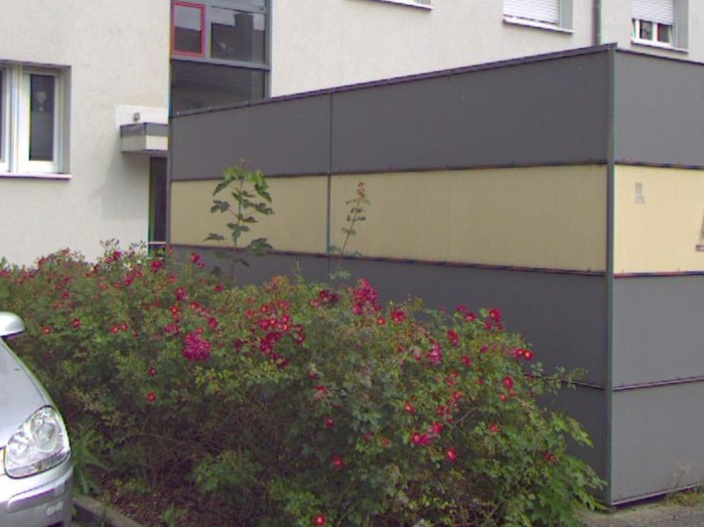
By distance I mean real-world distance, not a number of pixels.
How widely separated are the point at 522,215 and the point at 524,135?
1.37 ft

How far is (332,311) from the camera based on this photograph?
492 cm

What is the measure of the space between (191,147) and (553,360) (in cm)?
386

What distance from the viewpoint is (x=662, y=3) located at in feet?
66.0

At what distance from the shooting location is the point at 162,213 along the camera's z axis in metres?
8.49

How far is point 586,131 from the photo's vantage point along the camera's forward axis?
17.2ft

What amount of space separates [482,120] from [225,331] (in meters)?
1.89

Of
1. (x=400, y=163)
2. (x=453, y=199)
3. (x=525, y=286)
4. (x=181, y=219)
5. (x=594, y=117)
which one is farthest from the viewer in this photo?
(x=181, y=219)

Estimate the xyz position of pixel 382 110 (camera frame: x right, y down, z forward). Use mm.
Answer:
(181, -951, 6406)

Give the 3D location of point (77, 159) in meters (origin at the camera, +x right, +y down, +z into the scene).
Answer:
(-3.44, -1.24, 12.04)

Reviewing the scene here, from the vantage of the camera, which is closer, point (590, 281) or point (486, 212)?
point (590, 281)

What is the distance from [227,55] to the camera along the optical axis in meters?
15.1

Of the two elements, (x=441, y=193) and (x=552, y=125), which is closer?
(x=552, y=125)

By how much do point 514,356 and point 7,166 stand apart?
811 cm

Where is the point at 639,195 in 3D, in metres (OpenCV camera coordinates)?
(1.45, -0.34, 5.36)

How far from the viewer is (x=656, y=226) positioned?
542cm

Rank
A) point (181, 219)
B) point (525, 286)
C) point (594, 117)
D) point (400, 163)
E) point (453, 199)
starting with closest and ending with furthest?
point (594, 117) → point (525, 286) → point (453, 199) → point (400, 163) → point (181, 219)

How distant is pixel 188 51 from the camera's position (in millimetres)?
13043

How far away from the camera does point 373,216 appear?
6.45 meters

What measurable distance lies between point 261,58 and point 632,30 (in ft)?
29.4

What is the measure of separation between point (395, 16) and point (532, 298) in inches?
415

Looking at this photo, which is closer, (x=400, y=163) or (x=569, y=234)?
(x=569, y=234)

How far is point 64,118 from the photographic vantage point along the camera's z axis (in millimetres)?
11937
